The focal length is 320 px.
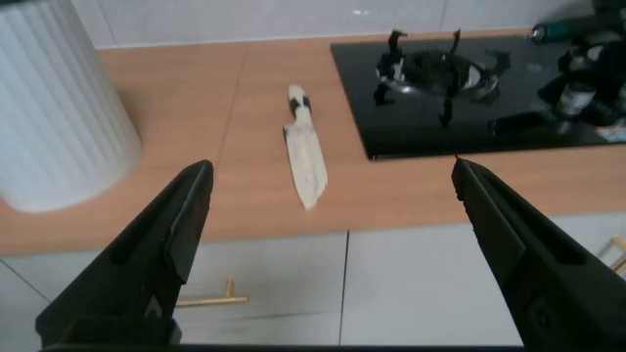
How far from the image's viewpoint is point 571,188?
37.9 centimetres

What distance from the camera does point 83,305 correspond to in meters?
0.07

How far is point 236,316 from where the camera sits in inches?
19.54

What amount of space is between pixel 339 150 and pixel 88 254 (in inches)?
12.73

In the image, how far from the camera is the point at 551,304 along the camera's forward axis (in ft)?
0.25

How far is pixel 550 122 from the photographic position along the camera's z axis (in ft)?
1.58

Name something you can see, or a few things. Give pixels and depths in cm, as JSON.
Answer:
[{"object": "white ribbed holder", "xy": [54, 108], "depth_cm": 32.9}, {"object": "black hob", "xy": [469, 108], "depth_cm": 51.3}, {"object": "pale knife", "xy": [304, 151], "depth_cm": 42.9}, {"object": "gold handle", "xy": [203, 301], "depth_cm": 43.6}]

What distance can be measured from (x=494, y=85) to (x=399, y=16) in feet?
0.94

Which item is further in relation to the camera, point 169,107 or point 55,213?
point 169,107

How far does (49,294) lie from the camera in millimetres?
391

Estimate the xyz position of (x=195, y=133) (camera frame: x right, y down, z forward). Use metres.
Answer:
(-0.177, -0.065, 0.484)

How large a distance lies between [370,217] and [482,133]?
23.5cm

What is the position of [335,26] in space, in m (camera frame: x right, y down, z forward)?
(0.056, -0.343, 0.731)

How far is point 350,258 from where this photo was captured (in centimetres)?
41.5

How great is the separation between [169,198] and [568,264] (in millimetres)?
114

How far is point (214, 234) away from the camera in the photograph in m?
0.36

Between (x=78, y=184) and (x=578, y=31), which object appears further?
(x=578, y=31)
